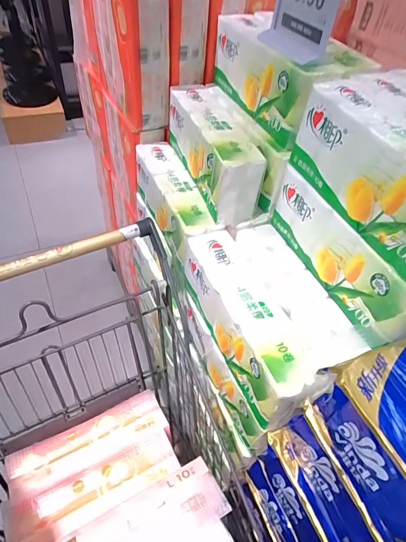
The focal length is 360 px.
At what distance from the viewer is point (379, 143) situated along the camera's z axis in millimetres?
465

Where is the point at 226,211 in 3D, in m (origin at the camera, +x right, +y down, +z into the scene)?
(0.047, -0.120, 0.728)

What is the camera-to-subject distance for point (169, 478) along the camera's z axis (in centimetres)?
59.1

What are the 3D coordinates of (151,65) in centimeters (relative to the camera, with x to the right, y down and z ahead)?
(-11.1, -44.2, 78.2)

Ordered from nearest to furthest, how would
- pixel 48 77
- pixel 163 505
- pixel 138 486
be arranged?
1. pixel 163 505
2. pixel 138 486
3. pixel 48 77

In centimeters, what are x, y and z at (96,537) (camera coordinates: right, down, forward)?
(-15.6, 38.9, 53.0)

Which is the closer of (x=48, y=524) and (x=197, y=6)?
(x=48, y=524)

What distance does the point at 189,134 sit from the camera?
0.82m

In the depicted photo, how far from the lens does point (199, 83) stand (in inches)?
34.50

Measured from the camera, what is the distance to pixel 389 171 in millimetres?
467

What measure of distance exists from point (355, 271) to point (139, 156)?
1.939 ft

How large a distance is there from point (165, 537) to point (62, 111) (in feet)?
8.50

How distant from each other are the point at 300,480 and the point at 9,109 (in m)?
2.58

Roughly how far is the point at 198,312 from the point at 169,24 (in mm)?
630

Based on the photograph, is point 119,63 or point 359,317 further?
point 119,63

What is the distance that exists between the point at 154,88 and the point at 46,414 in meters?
0.74

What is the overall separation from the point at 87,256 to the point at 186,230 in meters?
1.15

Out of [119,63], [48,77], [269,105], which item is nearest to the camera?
[269,105]

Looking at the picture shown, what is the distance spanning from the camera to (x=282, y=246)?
720 mm

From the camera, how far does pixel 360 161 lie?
1.669ft

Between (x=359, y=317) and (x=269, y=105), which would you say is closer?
(x=359, y=317)

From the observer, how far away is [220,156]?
65.0cm

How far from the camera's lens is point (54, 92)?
2.46 metres
